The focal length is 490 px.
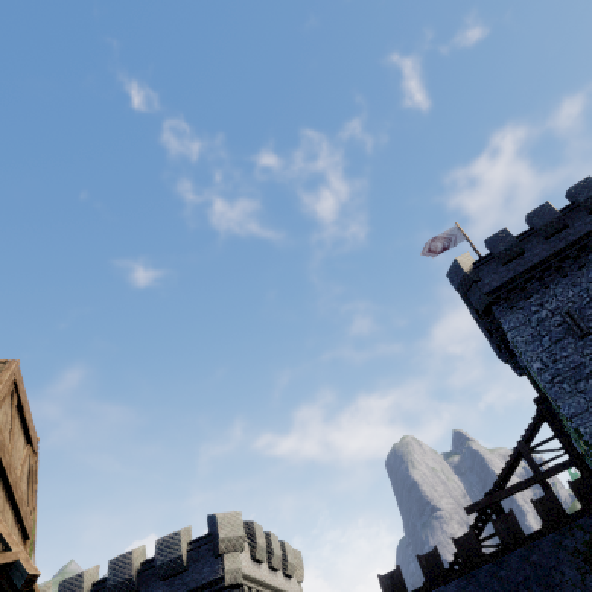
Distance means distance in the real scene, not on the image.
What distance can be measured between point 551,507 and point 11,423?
21688mm

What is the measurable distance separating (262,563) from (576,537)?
53.8ft

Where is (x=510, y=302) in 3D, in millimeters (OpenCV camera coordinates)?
(11157, 236, 23919)

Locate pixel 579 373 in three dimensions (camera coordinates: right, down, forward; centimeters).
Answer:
(1279, 342, 2070)

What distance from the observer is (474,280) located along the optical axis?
81.8 ft

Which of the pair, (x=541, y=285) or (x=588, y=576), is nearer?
(x=588, y=576)

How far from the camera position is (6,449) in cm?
956

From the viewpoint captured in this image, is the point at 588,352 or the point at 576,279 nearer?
the point at 588,352

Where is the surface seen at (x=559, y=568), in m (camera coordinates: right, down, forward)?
(10.94, 11.11, 19.60)

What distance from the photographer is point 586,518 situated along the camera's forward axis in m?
19.9

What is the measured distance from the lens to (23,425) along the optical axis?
11.3m

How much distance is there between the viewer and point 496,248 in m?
24.8

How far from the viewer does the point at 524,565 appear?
20.3 m

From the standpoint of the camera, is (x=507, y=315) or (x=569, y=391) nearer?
(x=569, y=391)

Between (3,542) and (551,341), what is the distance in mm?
21861

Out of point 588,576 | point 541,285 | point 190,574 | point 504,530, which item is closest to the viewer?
point 588,576

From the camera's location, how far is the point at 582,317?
71.1 ft

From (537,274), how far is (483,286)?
2.80 metres

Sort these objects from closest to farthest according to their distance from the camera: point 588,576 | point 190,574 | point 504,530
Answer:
point 588,576 < point 504,530 < point 190,574

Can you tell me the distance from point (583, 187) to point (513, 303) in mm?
7160

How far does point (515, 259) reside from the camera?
24421 mm

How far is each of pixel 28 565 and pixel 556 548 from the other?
68.2 ft

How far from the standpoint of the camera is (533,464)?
76.2 feet
